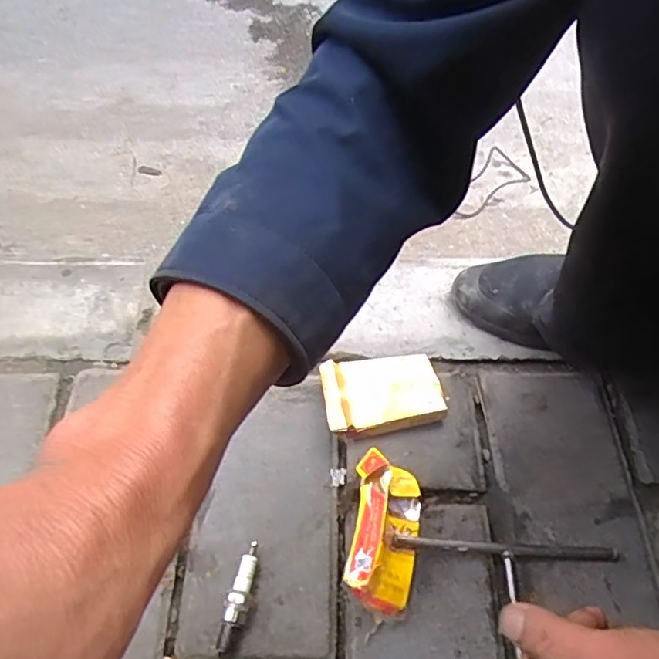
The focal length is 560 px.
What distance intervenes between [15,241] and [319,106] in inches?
31.01

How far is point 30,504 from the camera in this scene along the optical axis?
0.514 feet

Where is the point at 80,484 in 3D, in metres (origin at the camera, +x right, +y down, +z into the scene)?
(-0.073, 0.046, 0.166)

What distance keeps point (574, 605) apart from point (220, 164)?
0.788 metres

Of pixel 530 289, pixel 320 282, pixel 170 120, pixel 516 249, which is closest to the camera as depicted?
pixel 320 282

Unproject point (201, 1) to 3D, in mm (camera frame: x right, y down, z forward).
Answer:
(-268, -689, 1184)

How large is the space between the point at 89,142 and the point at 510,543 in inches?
36.52

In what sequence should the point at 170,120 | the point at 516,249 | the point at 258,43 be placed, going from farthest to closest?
the point at 258,43 > the point at 170,120 > the point at 516,249

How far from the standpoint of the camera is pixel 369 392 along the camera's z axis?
1.622ft

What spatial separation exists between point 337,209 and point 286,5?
44.06 inches

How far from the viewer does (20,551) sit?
0.466 ft

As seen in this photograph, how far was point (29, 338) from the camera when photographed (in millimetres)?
549

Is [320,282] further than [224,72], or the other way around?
[224,72]

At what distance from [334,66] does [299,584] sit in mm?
364

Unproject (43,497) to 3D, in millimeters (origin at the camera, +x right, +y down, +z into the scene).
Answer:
(-81, 48, 160)

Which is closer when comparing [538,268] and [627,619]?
[627,619]

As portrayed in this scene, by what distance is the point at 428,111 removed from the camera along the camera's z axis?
23.6 cm

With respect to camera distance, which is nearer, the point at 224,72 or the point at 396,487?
the point at 396,487

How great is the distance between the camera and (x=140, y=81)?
3.546 ft

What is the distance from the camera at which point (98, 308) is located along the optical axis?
56.9cm

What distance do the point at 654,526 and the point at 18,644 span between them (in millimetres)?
487

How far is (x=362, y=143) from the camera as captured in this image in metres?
0.237

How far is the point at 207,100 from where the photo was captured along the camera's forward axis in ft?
3.331
